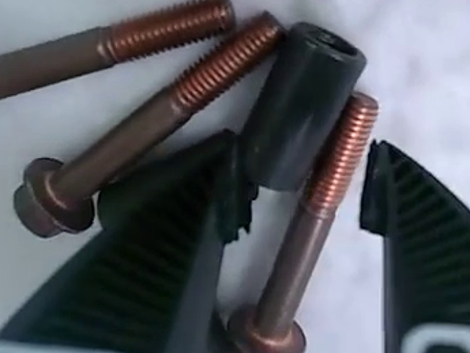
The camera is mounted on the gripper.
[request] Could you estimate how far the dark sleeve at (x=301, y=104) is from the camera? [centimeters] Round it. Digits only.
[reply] 13
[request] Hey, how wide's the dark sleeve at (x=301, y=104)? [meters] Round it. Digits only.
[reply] 0.02
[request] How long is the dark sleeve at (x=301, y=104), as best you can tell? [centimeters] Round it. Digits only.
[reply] 4
